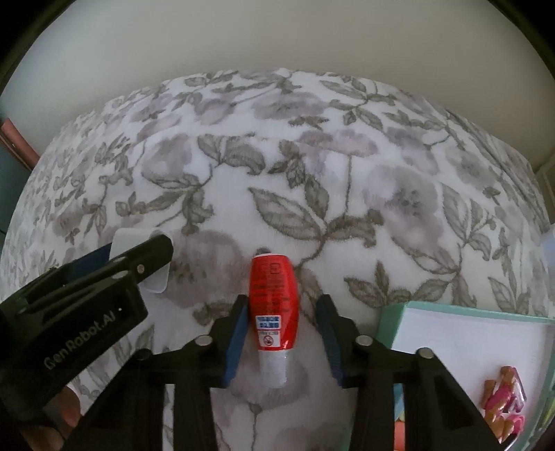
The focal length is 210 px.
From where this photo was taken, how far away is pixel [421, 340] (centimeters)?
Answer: 10.7 cm.
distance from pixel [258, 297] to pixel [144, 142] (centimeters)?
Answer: 22.2 cm.
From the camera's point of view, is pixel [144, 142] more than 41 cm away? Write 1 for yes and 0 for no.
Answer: 0
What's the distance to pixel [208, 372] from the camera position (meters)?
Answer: 0.061 m.
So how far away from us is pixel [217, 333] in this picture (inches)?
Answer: 3.2 in.
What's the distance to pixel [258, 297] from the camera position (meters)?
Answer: 0.106 m.
